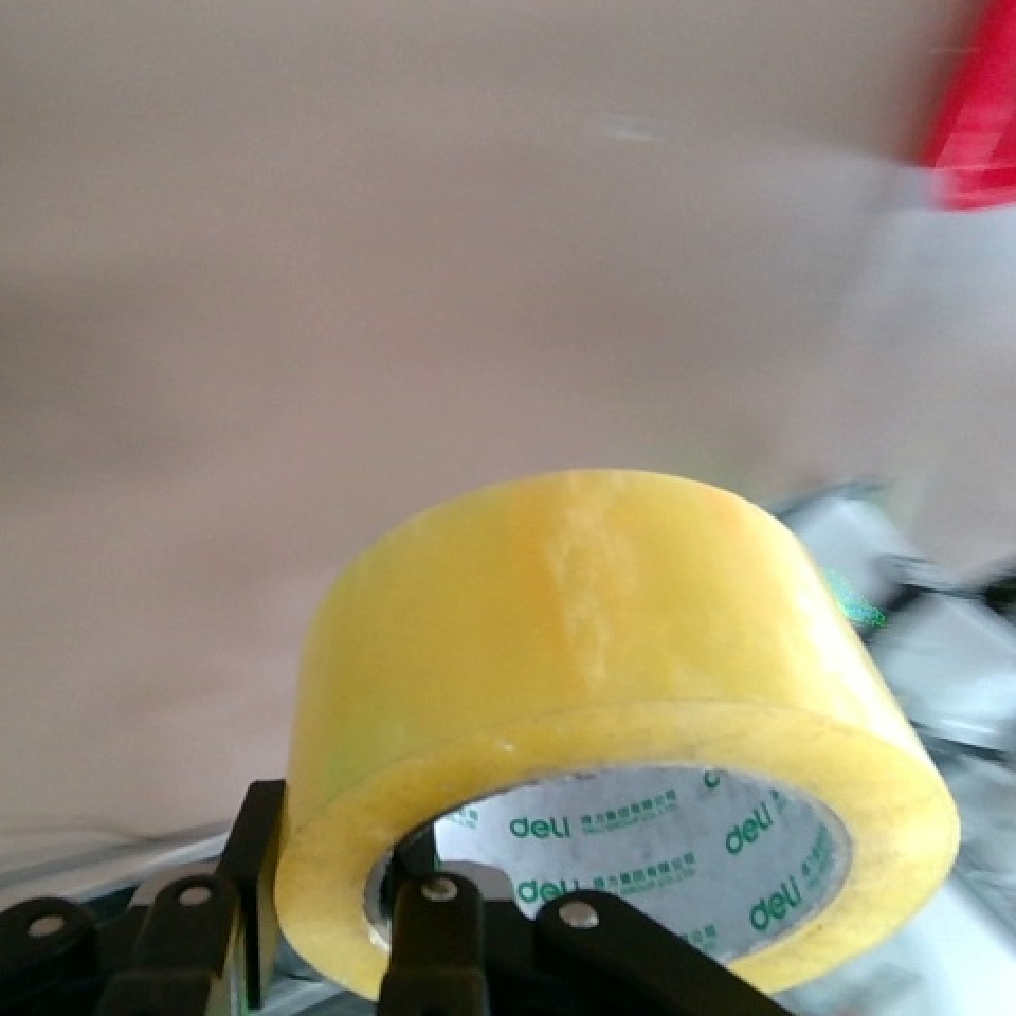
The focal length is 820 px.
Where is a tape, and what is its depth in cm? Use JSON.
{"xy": [593, 672], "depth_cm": 10.7}
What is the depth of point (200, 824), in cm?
74.2
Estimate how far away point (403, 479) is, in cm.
58.5
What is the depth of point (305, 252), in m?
0.447
